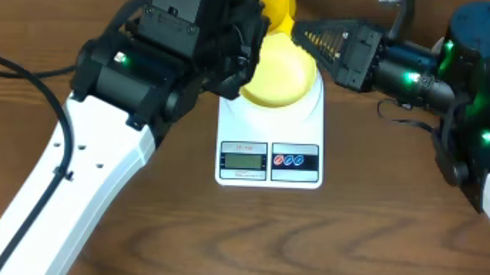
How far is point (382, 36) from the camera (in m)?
0.612
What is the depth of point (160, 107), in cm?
47.0
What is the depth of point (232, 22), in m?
0.612
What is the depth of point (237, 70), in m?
0.632
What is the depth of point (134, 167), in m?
0.485
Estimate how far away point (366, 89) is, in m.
0.649
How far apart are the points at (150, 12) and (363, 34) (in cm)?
23.6
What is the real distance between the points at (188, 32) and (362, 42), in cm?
21.5
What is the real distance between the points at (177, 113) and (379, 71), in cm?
24.0
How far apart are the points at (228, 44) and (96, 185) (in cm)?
20.8
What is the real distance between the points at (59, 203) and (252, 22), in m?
0.270
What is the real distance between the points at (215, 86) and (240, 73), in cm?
3.1
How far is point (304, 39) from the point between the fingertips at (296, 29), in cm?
1.6
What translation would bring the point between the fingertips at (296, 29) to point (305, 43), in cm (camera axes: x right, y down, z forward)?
0.8, 1.7, -1.0
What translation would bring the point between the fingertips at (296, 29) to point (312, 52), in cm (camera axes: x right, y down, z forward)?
1.5, 2.6, -1.4
